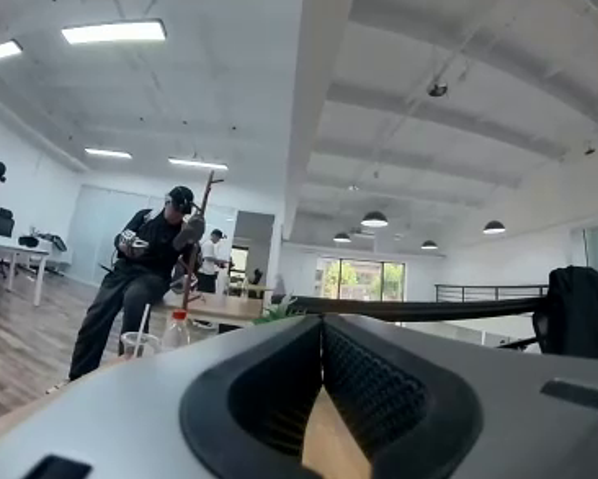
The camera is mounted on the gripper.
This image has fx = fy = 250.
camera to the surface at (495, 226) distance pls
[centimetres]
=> 434 centimetres
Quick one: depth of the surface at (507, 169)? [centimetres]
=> 426 centimetres
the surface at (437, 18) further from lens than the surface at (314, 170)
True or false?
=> false
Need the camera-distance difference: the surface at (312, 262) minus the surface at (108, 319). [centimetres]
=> 457 centimetres
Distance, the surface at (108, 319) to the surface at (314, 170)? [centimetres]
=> 462 centimetres
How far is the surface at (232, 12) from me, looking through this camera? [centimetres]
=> 187 centimetres
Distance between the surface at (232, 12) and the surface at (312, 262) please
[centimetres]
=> 513 centimetres
